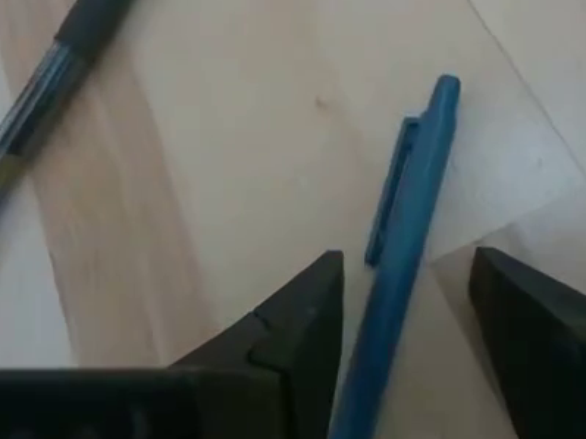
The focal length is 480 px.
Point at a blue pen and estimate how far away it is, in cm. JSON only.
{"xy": [400, 241], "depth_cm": 10.6}
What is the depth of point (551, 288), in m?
0.08
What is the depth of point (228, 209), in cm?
11.9
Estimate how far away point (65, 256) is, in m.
0.12
